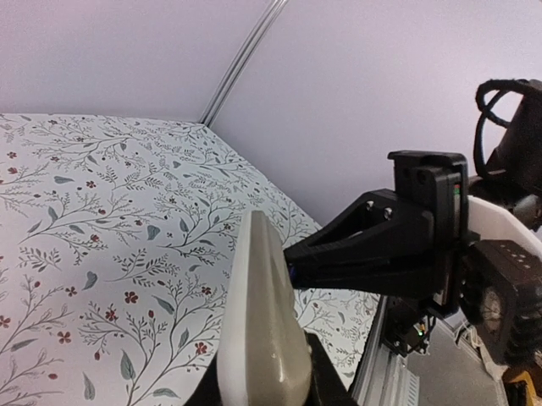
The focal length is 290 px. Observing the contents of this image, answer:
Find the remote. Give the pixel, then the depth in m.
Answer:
(258,313), 0.065 m

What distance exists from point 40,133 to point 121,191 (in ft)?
0.655

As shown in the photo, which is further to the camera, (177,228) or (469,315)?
(177,228)

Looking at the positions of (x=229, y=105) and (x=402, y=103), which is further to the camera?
(x=229, y=105)

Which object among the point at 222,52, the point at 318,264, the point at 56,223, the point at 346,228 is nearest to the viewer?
the point at 318,264

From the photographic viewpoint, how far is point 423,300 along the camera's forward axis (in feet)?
0.518

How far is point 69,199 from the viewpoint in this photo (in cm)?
33.4

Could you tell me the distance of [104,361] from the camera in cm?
20.9

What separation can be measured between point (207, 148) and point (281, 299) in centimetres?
69.9

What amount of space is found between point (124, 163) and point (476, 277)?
52.2cm

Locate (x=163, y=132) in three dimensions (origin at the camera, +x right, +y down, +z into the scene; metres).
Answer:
(-0.260, -0.165, 0.668)

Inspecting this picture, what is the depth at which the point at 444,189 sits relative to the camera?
12.7 cm

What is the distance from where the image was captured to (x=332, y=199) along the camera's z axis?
2.557ft

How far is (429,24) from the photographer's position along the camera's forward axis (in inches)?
22.91

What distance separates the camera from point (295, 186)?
82.2 centimetres

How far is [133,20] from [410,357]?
34.87 inches

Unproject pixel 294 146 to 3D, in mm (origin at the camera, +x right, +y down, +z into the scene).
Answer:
(73, -149, 808)

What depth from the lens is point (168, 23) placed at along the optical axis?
549mm
